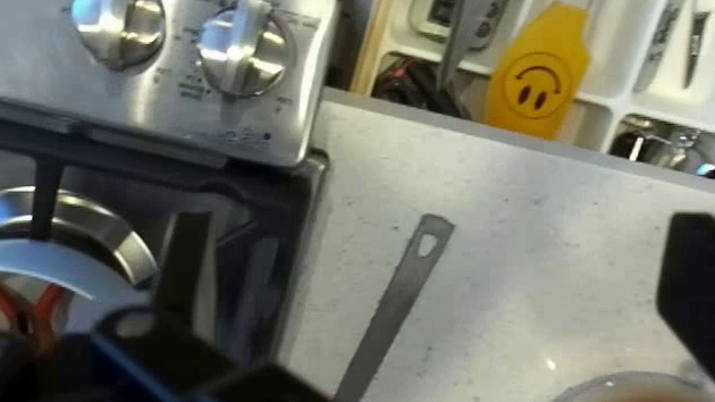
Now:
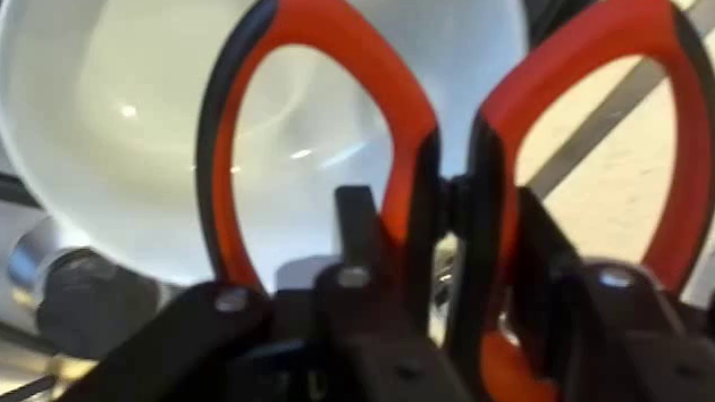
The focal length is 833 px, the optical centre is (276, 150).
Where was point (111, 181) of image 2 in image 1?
out of view
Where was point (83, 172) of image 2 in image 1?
out of view
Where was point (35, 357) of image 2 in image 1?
out of view
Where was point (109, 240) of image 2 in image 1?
out of view
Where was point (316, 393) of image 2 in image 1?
on the gripper
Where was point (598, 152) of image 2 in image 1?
out of view
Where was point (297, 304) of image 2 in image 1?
on the gripper
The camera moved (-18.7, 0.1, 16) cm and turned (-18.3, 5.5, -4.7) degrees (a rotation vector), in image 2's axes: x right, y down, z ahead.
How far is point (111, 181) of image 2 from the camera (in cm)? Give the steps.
Same point in image 1: out of view, so can't triangulate
Depth ≈ 32.9 cm
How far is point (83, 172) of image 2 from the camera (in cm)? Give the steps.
Same point in image 1: out of view, so can't triangulate
Depth ≈ 31.7 cm
